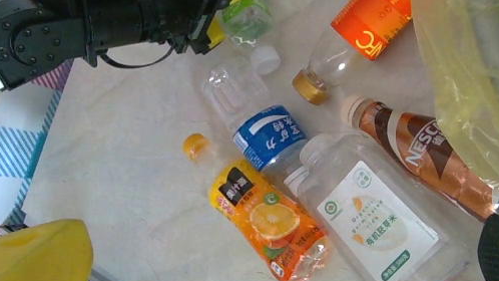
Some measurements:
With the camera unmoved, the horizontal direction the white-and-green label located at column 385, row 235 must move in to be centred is left.
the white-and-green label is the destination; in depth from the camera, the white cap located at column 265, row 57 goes closer
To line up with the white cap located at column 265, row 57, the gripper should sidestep left.
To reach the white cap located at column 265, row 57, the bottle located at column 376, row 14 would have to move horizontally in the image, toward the left.
